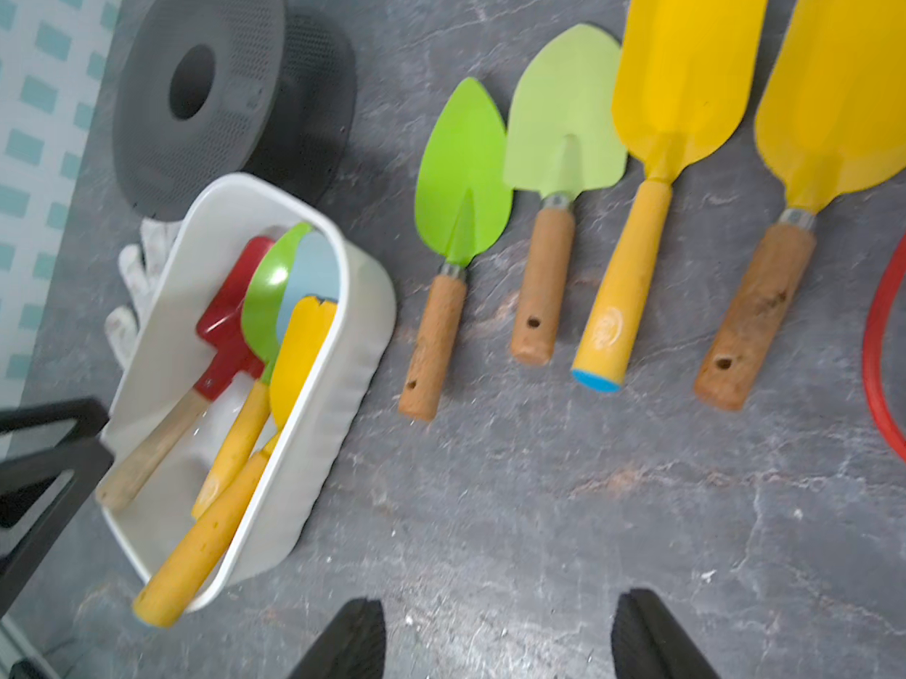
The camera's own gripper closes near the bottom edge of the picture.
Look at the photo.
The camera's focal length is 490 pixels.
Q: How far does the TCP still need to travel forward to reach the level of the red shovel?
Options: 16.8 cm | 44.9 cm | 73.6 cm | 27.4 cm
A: 27.4 cm
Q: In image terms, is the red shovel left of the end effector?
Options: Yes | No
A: Yes
